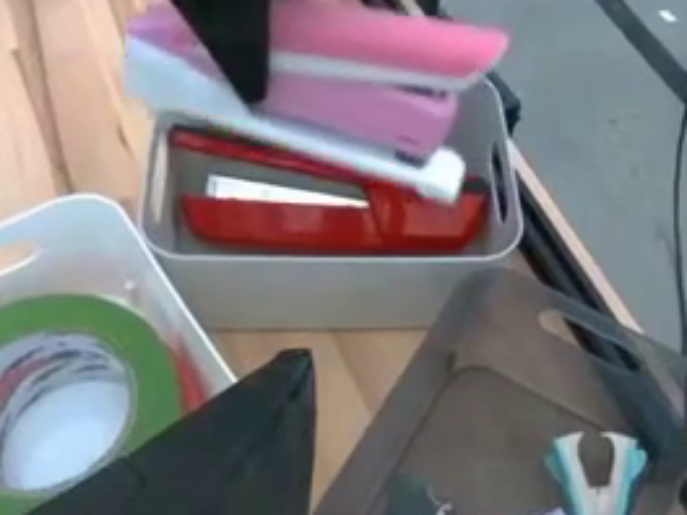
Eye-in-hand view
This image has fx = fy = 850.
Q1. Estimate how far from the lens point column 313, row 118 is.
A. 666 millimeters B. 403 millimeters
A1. B

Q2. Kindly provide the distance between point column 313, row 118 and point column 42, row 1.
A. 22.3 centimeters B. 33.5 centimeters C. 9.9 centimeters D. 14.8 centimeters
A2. B

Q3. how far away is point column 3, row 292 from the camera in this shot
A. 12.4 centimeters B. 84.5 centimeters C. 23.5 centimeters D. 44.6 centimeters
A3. D

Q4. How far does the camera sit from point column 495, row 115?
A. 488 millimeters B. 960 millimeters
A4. A

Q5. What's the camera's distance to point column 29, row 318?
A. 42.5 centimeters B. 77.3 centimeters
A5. A

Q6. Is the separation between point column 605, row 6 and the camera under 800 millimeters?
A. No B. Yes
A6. A

